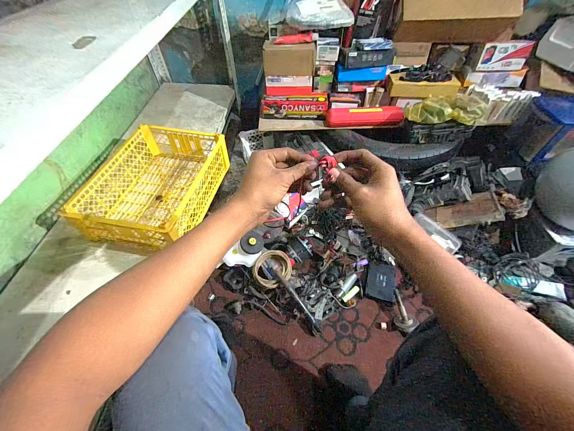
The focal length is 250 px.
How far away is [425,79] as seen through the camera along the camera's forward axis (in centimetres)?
91.2

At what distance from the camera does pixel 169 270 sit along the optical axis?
25.9 centimetres

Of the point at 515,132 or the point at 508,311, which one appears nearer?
the point at 508,311

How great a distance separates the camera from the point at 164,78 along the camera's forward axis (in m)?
1.29

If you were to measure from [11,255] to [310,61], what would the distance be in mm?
1099

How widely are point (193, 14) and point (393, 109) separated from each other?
3.180 feet

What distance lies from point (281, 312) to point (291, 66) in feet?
2.82

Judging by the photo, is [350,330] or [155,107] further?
[155,107]

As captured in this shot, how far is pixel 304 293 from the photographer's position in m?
0.79

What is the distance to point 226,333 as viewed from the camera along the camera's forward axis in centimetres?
75.9

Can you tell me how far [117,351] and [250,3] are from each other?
4.360ft

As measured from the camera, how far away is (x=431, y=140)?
91.5 centimetres

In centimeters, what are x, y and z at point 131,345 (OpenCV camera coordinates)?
(-14.7, 12.3, 23.4)

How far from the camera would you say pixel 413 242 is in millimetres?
289

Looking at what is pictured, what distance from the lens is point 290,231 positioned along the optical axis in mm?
851

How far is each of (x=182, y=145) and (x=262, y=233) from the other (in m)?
0.44

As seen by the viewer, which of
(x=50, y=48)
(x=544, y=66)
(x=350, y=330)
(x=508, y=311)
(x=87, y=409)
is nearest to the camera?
(x=87, y=409)

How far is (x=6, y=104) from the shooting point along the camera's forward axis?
1.202ft

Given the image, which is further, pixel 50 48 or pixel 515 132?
pixel 515 132

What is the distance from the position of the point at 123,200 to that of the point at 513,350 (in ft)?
3.25

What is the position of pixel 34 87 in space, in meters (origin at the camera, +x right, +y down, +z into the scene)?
(-0.411, -0.208, 0.403)

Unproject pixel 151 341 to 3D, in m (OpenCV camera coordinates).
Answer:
(-0.137, 0.128, 0.252)

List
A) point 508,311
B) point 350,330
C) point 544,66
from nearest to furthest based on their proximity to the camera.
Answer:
point 508,311 → point 350,330 → point 544,66
